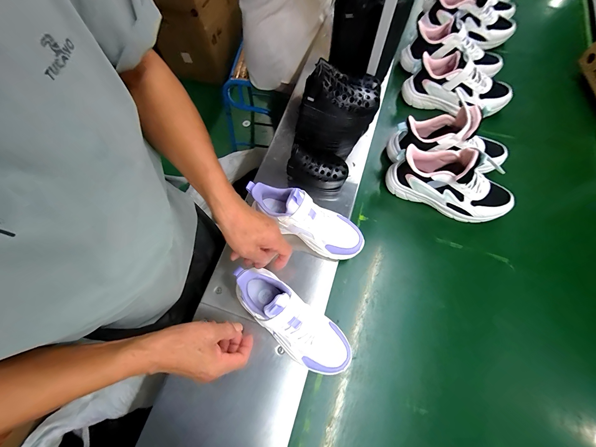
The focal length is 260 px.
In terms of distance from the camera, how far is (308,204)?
1.552ft

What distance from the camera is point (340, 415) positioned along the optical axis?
458 millimetres

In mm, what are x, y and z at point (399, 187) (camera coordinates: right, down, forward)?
(228, -80, 581)

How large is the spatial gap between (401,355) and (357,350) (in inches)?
3.30

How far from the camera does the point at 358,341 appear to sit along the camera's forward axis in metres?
0.501

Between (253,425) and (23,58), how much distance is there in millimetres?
523

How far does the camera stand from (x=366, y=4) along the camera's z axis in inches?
19.71

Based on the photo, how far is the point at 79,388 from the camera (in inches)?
10.86

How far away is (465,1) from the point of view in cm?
73.5

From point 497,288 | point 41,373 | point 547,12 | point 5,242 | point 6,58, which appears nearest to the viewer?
point 6,58

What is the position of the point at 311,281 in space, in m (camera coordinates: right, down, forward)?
(0.027, 0.116, 0.519)

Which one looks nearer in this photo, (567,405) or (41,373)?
(41,373)

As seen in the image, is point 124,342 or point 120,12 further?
point 124,342

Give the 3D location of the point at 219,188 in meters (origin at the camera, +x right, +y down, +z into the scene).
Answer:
(-0.109, -0.049, 0.359)

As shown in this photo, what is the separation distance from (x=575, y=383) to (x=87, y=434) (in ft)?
4.291

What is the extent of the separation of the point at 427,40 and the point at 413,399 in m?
0.831

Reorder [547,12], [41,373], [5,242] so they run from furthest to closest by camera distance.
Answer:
[547,12]
[41,373]
[5,242]

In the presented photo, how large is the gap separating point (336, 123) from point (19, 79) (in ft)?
1.418

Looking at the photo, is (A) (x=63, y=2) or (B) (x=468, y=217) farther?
(B) (x=468, y=217)

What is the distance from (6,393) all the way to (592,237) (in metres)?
1.004

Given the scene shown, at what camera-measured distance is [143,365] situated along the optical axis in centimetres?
30.9

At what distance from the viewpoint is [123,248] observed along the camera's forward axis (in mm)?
285

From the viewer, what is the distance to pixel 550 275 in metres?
0.572
